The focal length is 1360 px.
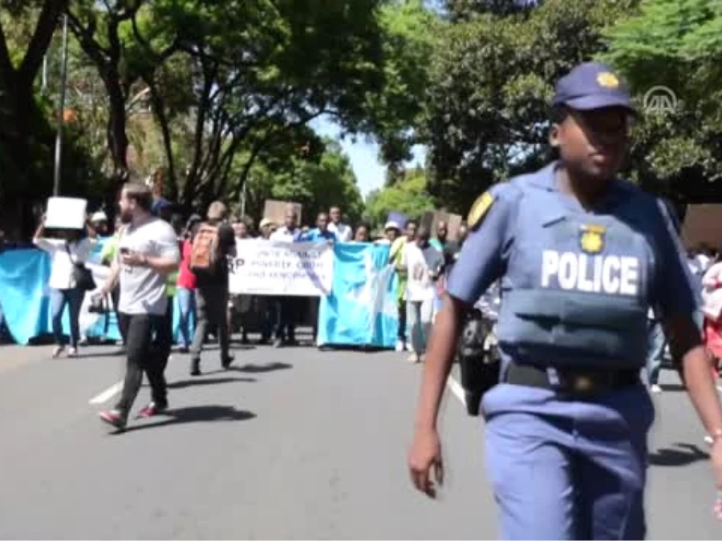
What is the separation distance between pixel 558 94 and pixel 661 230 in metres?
0.47

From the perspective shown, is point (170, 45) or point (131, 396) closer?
point (131, 396)

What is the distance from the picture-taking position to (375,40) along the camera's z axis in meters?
34.8

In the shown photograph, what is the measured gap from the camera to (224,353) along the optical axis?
14.2 m

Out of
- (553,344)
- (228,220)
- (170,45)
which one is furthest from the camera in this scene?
(170,45)

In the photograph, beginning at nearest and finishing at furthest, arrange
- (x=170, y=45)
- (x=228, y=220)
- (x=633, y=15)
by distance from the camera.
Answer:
(x=228, y=220) < (x=633, y=15) < (x=170, y=45)

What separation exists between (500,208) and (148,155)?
54.0 meters

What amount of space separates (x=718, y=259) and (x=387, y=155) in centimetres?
2531

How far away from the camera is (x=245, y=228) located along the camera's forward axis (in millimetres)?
19909

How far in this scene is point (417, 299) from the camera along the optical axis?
1659 centimetres

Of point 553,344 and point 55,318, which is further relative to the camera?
point 55,318

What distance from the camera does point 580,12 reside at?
3564cm

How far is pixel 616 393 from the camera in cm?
366

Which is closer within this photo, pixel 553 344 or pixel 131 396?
pixel 553 344

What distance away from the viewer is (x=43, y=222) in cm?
1743

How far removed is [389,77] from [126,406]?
2893 centimetres

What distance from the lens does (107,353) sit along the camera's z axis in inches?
637

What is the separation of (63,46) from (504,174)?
13387 millimetres

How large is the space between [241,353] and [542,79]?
21.8 metres

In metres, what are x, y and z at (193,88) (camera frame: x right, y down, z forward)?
(-4.94, -5.38, 39.99)

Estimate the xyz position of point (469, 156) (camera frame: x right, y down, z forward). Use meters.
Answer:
(3.13, -3.28, 39.28)

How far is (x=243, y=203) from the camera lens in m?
63.8

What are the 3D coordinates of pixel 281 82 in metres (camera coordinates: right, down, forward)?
(-2.10, -5.00, 36.01)
